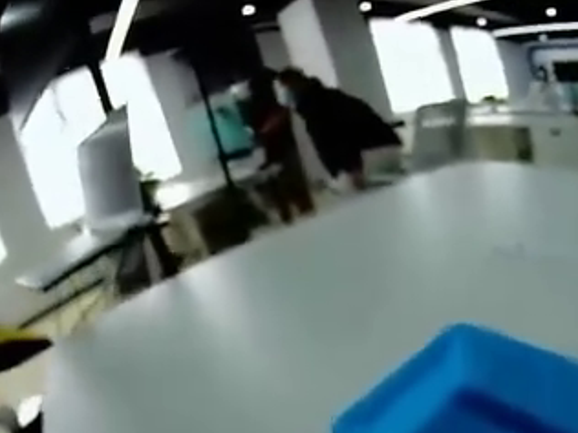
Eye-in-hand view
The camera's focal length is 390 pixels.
camera range to the point at x=518, y=48: 4.71 meters
the point at x=401, y=216 vs the point at x=566, y=278 nearer: the point at x=566, y=278
the point at x=220, y=401 camera depth: 0.30 meters
the point at x=48, y=227 depth from viewpoint: 3.58 meters
more distant: the point at x=207, y=73 or the point at x=445, y=92: the point at x=445, y=92
3D dist the point at x=220, y=401 to the point at x=445, y=92: 5.43 meters
